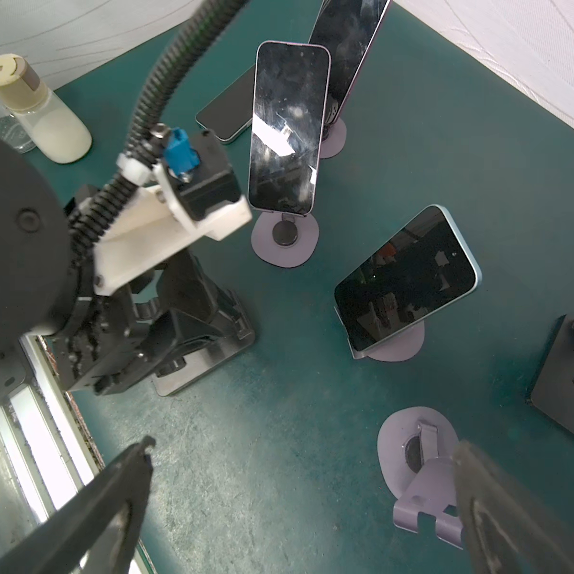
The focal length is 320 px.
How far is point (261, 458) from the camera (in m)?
0.320
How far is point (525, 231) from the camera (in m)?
0.412
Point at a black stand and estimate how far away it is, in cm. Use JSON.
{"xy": [564, 397], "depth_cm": 33.2}
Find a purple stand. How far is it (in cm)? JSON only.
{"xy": [424, 491], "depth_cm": 26.0}
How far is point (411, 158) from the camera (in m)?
0.456
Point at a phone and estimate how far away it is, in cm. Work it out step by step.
Pixel: (420, 271)
Endpoints: (381, 247), (423, 319)
Size in the image = √((423 - 381)² + (319 - 247)²) = 83 px
Actual size ≈ 6.9 cm
Distance from the camera = focal length × actual size / size in the image = 320 × 6.9 / 83 = 26.6 cm
